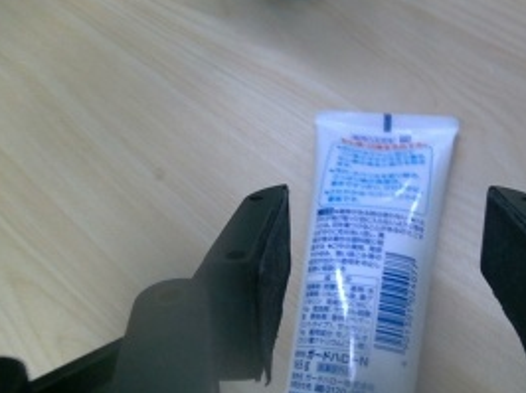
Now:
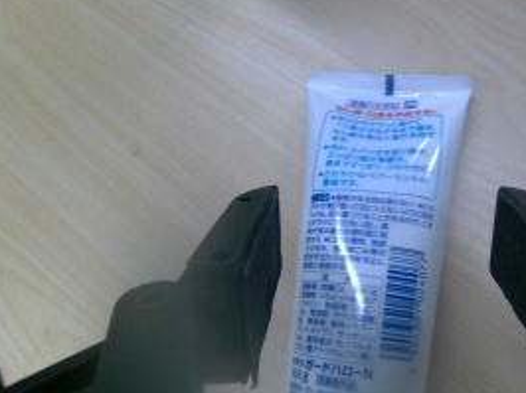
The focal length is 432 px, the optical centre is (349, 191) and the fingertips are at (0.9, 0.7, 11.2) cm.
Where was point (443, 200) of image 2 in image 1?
[433, 217]
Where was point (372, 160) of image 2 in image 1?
[371, 182]
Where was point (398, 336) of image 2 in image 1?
[391, 330]
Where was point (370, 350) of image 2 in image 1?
[366, 340]
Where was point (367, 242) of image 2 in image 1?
[365, 248]
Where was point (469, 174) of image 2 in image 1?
[454, 199]
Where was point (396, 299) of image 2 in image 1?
[390, 297]
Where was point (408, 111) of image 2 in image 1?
[402, 144]
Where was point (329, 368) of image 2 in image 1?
[328, 356]
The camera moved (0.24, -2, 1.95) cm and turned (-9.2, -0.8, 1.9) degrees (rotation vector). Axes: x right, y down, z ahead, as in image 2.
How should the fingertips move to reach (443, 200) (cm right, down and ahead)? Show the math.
In image 1: (433, 217)
Lens distortion: small
Without the rotation = (433, 217) rotated by (9.2, 0.8, -1.9) degrees = (439, 145)
Disparity in y = 145 − 200 = -55 px
Pixels from centre = 145 − 191 = -46 px
Depth = (focal length × move down − pixels from centre × move ahead) / disparity = (432 × (-2) − (-46) × 1.95) / (-55) = (-864 − (-89.7)) / (-55) = -774.3 / (-55) = 14.1 cm
Right of the camera = (x − centre x) × depth / focal length = (443 − 349) × 14.1 / 432 = 3.1 cm
Down from the camera = (y − centre y) × depth / focal length = (200 − 191) × 14.1 / 432 = 0.3 cm
From the fingertips = (right, down, depth) − fingertips = (3.1, 0.3, 14.1) − (0.9, 0.7, 11.2) = (2.2, -0.4, 2.9) cm
Between the fingers? no
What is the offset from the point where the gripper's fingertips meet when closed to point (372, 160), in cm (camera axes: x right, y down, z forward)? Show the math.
In image 1: (371, 182)
Lens distortion: small
Without the rotation = (371, 182) rotated by (9.2, 0.8, -1.9) degrees = (376, 111)
Disparity in y = 111 − 160 = -49 px
Pixels from centre = 111 − 191 = -80 px
Depth = (focal length × move down − pixels from centre × move ahead) / disparity = (432 × (-2) − (-80) × 1.95) / (-49) = (-864 − (-156)) / (-49) = -708 / (-49) = 14.4 cm
Right of the camera = (x − centre x) × depth / focal length = (372 − 349) × 14.4 / 432 = 0.8 cm
Down from the camera = (y − centre y) × depth / focal length = (160 − 191) × 14.4 / 432 = -1.0 cm
From the fingertips = (right, down, depth) − fingertips = (0.8, -1.0, 14.4) − (0.9, 0.7, 11.2) = (-0.1, -1.7, 3.2) cm
Between the fingers? no
